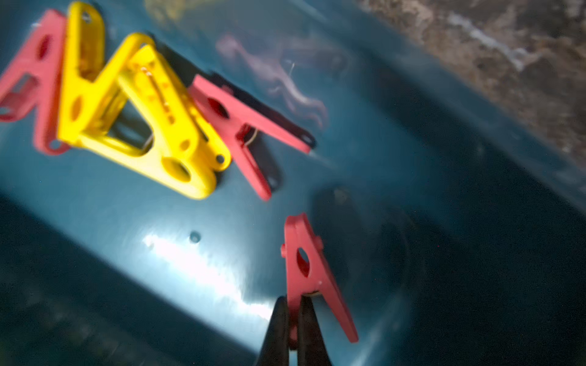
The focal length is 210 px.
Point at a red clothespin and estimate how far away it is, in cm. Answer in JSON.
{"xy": [230, 116], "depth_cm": 8.9}
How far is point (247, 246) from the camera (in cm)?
10.6
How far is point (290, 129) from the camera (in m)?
0.10
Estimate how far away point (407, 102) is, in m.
0.10
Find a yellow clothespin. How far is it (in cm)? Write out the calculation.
Position in the image: (188, 151)
Endpoints: (110, 159), (163, 58)
Span in pixels = √((163 − 110)² + (159 − 58)²) = 114 px
Physical span ≈ 4.7 cm
Depth = focal length × physical span ÷ span in pixels = 210 × 4.7 ÷ 114 = 8.7 cm
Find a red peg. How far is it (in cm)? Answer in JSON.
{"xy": [310, 277], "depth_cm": 8.3}
